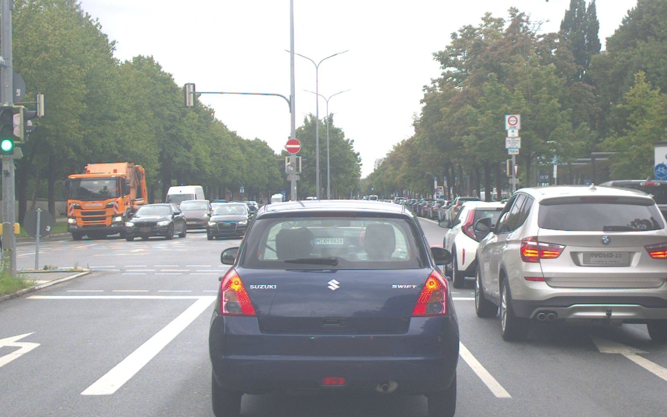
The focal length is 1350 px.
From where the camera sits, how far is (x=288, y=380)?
844cm

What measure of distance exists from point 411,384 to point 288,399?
2.57 feet

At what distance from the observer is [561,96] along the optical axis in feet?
215

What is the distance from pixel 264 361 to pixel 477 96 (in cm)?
6591

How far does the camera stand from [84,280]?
24.2 meters

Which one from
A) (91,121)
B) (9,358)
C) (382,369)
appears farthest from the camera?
(91,121)

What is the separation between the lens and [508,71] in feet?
243

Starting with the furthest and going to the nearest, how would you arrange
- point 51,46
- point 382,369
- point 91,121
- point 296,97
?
1. point 91,121
2. point 51,46
3. point 296,97
4. point 382,369

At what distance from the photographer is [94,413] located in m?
9.53

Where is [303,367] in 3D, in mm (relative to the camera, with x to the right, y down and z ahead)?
(-191, 995, 8553)

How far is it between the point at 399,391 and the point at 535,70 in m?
59.9

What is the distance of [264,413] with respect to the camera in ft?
28.3

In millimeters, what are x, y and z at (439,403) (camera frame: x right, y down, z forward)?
(675, 1235, 8630)

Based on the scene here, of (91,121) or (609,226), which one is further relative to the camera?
(91,121)

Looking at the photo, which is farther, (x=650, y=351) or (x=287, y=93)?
(x=287, y=93)

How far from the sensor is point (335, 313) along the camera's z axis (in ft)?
28.0

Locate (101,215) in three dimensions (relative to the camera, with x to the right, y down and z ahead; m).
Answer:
(-10.02, 0.30, 58.34)

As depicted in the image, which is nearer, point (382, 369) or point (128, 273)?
point (382, 369)

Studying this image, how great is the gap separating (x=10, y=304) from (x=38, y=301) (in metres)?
0.57

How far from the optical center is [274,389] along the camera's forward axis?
8.48 metres

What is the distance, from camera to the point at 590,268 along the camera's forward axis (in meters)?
13.4

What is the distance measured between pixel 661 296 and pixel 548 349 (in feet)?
4.30

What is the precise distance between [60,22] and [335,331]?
6590 centimetres
